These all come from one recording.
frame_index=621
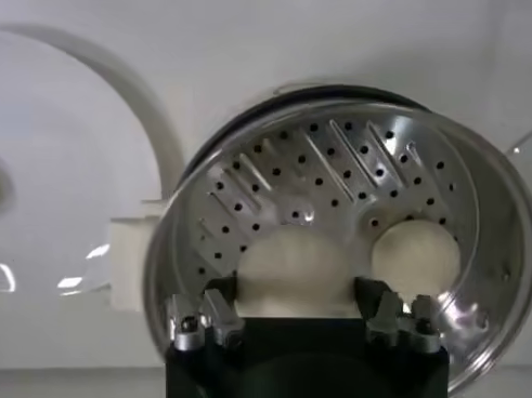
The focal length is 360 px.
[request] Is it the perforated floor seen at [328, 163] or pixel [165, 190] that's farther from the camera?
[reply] pixel [165, 190]
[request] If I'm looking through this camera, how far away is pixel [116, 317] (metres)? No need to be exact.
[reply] 0.52
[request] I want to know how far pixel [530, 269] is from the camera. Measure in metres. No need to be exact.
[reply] 0.26
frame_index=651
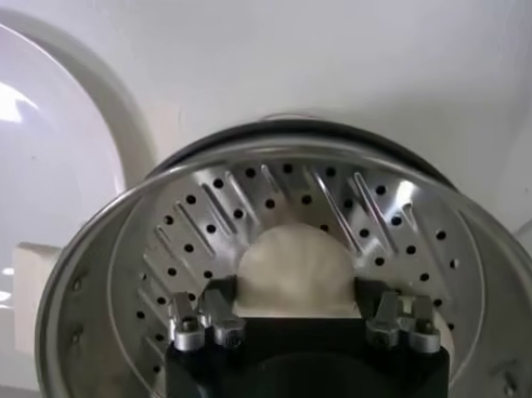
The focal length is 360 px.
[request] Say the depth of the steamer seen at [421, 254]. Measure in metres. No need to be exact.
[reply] 0.25
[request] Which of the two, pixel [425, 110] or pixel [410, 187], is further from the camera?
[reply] pixel [425, 110]
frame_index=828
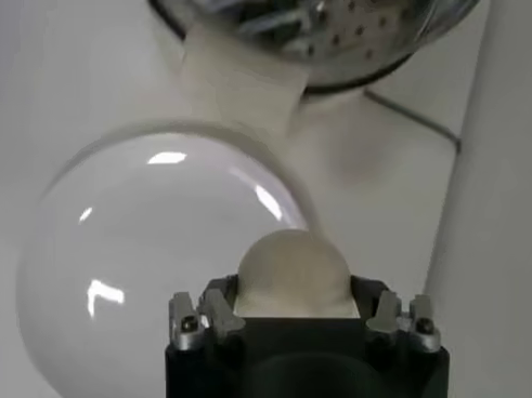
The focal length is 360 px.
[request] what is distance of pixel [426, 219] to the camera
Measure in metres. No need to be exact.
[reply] 0.46
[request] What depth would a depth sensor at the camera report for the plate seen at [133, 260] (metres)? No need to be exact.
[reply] 0.39
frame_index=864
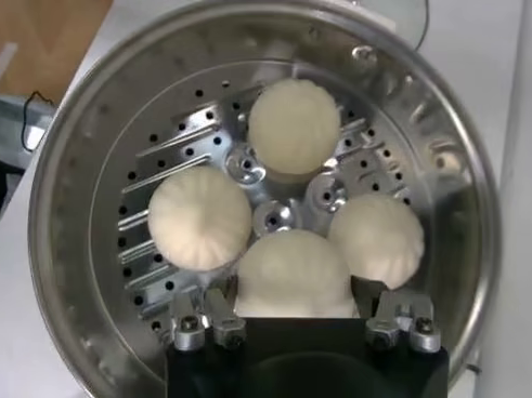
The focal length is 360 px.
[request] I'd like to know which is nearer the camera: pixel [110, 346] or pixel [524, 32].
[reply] pixel [110, 346]
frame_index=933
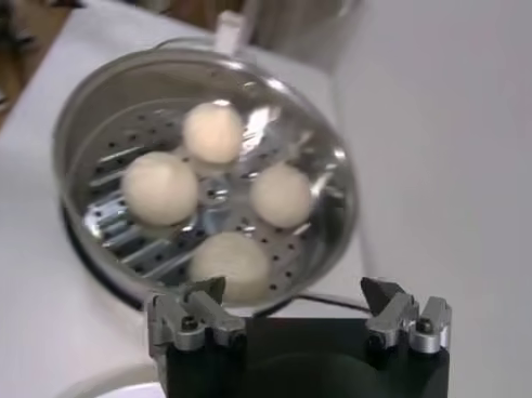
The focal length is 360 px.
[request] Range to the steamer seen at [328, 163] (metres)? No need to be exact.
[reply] 0.41
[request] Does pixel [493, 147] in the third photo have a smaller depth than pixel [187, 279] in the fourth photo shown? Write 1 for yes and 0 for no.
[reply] 0
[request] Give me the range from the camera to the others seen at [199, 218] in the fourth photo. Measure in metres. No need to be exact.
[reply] 0.24
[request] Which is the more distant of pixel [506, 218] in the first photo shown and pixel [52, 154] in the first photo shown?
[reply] pixel [52, 154] in the first photo shown
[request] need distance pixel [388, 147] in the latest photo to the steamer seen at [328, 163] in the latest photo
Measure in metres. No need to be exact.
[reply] 0.29
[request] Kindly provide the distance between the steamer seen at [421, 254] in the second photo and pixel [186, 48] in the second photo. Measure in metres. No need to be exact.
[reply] 0.28
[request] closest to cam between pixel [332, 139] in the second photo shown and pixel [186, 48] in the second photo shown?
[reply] pixel [332, 139] in the second photo shown
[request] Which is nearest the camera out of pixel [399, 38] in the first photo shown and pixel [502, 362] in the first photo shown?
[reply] pixel [399, 38] in the first photo shown
